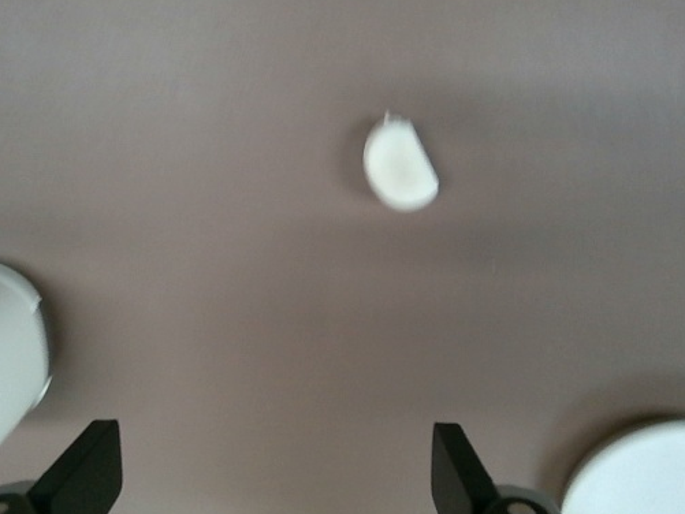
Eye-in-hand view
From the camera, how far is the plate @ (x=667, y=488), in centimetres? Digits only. 53.3
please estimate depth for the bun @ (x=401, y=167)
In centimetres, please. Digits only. 37.6
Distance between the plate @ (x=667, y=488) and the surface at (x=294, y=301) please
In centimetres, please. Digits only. 41.2
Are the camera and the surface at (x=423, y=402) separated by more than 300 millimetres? yes
